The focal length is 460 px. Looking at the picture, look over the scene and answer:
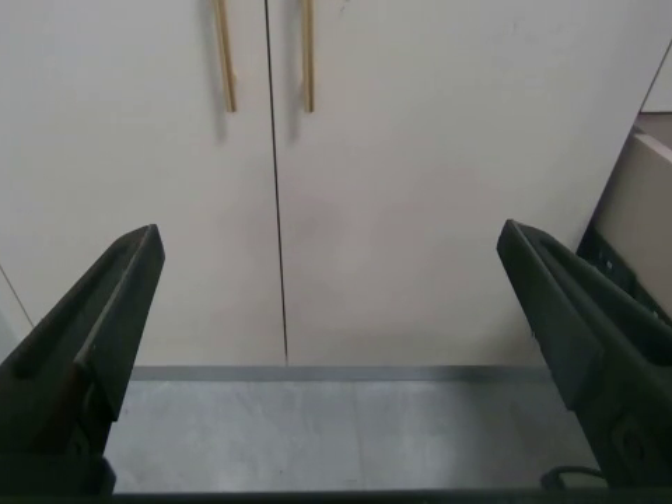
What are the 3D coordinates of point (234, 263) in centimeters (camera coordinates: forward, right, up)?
(62.1, -14.4, -1.7)

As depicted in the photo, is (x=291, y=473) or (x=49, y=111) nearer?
(x=49, y=111)

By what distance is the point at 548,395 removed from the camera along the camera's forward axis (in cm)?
85.8

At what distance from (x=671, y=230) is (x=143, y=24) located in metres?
0.58

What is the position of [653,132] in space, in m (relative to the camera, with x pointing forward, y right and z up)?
(0.551, 0.361, 0.137)

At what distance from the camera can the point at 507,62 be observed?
1.580 ft

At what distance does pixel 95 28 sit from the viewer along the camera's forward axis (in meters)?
0.43

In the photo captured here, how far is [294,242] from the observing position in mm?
605

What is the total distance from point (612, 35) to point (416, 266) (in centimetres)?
33.3

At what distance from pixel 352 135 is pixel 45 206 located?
394 millimetres

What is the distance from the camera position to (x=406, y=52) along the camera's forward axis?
468 millimetres

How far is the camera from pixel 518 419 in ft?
2.69

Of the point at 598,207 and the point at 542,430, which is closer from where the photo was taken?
the point at 598,207

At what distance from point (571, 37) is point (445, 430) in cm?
61.4

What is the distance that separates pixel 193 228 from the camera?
0.58 meters

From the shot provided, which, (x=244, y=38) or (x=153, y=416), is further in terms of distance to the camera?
(x=153, y=416)

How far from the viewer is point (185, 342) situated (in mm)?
710

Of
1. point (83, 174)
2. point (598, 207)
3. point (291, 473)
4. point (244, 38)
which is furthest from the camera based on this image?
point (291, 473)

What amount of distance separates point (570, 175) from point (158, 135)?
487 mm

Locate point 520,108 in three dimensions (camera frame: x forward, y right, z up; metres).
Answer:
(0.512, 0.197, 0.155)

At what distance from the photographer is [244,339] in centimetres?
71.3

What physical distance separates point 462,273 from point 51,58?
56.3 centimetres

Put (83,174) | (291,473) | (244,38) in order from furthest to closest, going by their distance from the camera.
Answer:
(291,473), (83,174), (244,38)
